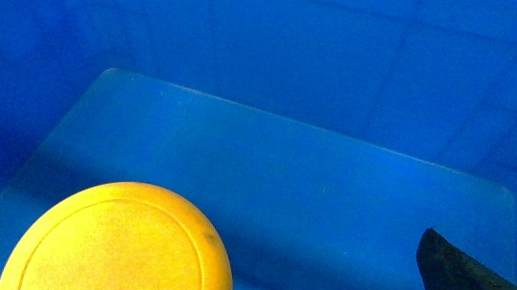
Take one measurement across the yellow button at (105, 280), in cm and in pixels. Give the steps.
Physical size ≈ 4.1 cm
Opposite edges: (0, 280), (232, 280)
Size in the image = 232 - 0 = 232 px
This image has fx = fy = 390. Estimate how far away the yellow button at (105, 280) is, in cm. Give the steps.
Depth = focal length · physical size / size in the image = 390 · 4.1 / 232 = 6.9 cm
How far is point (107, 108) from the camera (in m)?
0.373
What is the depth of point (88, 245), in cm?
6.9
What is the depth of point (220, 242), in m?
0.071
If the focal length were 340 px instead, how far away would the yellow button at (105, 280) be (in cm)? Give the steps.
Depth = focal length · physical size / size in the image = 340 · 4.1 / 232 = 6.0 cm
